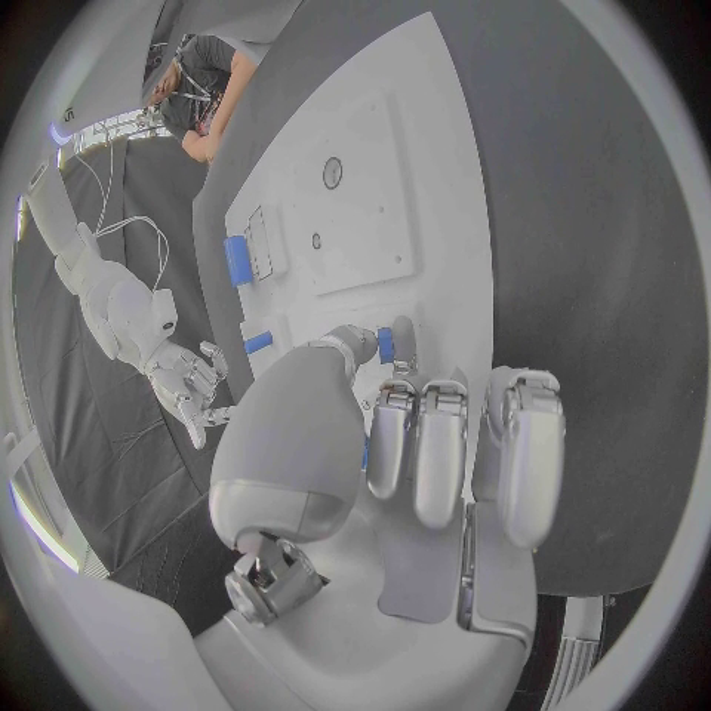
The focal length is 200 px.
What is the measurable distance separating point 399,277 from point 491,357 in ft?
0.263

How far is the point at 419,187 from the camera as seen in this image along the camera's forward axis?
0.372ft

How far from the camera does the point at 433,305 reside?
135 millimetres

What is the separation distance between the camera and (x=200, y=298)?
3.072 ft

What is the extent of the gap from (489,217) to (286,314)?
0.760ft

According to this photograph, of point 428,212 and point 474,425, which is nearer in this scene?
point 428,212

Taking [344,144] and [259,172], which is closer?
[344,144]

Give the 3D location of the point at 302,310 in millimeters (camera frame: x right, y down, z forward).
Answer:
(-65, -43, 224)

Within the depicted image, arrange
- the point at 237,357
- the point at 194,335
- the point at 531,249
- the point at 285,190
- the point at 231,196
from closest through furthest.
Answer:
the point at 531,249
the point at 285,190
the point at 231,196
the point at 237,357
the point at 194,335

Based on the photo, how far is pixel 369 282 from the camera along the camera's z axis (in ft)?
0.493

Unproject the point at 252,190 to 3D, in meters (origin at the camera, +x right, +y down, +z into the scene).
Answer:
(-0.152, -0.191, 0.226)

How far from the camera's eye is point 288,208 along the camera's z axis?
192 mm

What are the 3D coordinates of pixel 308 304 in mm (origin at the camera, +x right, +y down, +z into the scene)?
(-55, -46, 214)

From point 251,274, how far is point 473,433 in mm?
320

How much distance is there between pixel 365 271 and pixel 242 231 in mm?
254

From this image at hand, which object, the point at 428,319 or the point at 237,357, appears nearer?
the point at 428,319

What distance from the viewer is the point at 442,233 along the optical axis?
0.379 ft

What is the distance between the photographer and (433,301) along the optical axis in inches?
5.25

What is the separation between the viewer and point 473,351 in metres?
0.126

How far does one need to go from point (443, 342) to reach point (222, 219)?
0.461 metres

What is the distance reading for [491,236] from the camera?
0.337 feet

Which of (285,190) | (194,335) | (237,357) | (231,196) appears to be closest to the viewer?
(285,190)

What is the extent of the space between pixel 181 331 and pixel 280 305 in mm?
1125
